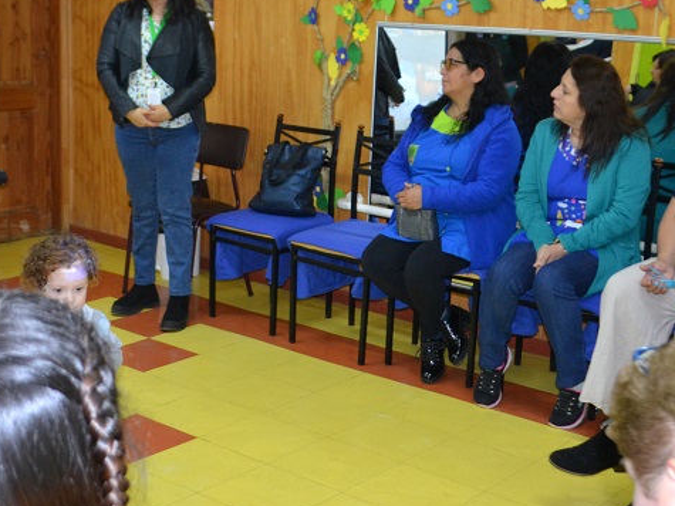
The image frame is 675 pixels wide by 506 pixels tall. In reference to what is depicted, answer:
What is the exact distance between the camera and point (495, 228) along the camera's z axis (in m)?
4.44

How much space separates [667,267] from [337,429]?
1.30 metres

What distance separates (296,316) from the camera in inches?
203

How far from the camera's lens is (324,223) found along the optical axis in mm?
5138

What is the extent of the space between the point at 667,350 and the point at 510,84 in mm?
3522

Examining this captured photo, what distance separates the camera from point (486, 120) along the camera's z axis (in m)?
4.38

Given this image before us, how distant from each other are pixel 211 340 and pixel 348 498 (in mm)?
1602

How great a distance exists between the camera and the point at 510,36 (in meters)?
4.72

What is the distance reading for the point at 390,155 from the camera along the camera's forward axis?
4.88 metres

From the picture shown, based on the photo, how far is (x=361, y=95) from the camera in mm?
5330

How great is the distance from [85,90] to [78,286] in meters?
3.91

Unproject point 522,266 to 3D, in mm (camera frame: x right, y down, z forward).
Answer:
(699, 49, 4215)

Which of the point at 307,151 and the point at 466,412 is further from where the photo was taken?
the point at 307,151

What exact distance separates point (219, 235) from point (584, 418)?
184 cm

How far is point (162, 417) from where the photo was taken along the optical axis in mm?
4006

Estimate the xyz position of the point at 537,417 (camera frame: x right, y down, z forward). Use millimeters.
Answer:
(748, 613, 4204)

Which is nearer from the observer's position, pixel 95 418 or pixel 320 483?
pixel 95 418

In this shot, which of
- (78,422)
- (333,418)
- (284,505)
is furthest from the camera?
(333,418)

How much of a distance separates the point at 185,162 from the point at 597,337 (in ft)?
6.72

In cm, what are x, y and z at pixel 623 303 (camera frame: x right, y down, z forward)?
(97, 17, 380)

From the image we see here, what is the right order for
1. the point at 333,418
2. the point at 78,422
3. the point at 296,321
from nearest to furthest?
the point at 78,422, the point at 333,418, the point at 296,321

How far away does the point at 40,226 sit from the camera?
684 cm
